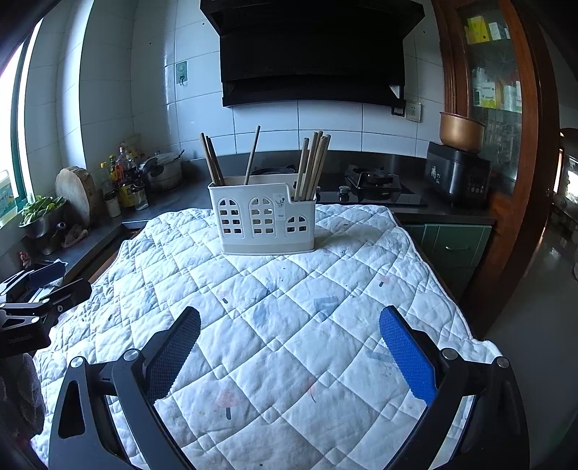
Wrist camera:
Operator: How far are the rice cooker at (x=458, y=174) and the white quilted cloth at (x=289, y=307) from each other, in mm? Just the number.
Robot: 817
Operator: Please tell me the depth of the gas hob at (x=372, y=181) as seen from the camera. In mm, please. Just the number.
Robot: 836
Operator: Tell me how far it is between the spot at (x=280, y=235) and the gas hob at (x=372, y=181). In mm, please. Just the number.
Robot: 603
